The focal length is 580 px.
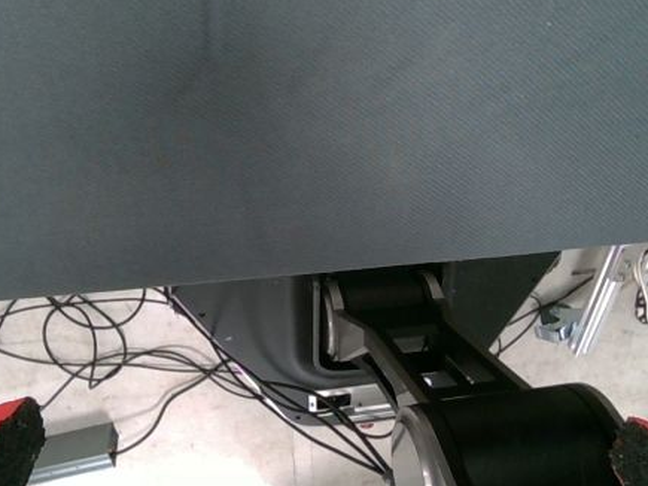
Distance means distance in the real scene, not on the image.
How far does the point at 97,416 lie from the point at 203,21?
1297 mm

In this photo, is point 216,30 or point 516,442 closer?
point 216,30

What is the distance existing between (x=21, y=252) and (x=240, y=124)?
2.74 inches

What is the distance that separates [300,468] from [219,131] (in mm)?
1452

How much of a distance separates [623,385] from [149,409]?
122.2 centimetres

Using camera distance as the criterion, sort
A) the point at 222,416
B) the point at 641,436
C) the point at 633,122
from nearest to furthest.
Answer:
1. the point at 641,436
2. the point at 633,122
3. the point at 222,416

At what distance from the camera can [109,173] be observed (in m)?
0.15

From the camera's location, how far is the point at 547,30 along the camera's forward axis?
0.519 ft

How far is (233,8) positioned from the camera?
0.14 meters

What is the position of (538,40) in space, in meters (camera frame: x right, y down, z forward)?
(0.055, -0.052, 0.159)

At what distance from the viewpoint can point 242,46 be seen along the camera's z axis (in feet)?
0.47

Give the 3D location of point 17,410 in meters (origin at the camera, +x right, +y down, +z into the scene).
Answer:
(-0.047, 0.025, 0.082)

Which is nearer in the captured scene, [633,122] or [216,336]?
[633,122]

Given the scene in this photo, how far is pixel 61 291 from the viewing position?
16.1cm

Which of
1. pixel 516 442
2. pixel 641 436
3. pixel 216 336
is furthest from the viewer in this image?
pixel 216 336

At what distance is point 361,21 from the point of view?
14.6 cm

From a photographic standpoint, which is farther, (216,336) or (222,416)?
(222,416)

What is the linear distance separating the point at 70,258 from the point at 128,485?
1418mm

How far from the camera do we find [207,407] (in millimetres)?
1305

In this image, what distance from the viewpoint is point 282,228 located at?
0.549 feet

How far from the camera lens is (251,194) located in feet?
0.53

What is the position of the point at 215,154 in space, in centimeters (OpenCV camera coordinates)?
(-2.9, -2.3, 15.3)

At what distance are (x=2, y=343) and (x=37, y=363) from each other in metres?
0.08
